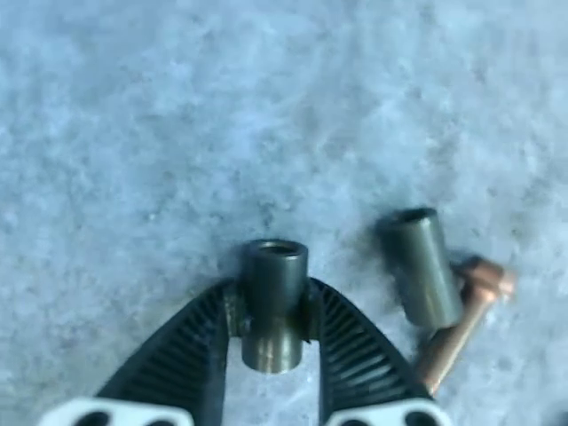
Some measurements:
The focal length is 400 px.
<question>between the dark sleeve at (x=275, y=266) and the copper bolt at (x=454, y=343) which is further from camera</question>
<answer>That's the copper bolt.</answer>
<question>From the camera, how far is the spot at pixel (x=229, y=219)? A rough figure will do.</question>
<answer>Its depth is about 12 cm.</answer>
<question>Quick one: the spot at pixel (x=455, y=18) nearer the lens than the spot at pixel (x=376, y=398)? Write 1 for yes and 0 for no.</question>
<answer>0</answer>
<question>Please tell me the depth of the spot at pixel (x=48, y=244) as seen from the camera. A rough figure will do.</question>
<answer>Approximately 11 cm.</answer>
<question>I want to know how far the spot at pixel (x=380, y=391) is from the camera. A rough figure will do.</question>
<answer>About 8 cm from the camera.</answer>
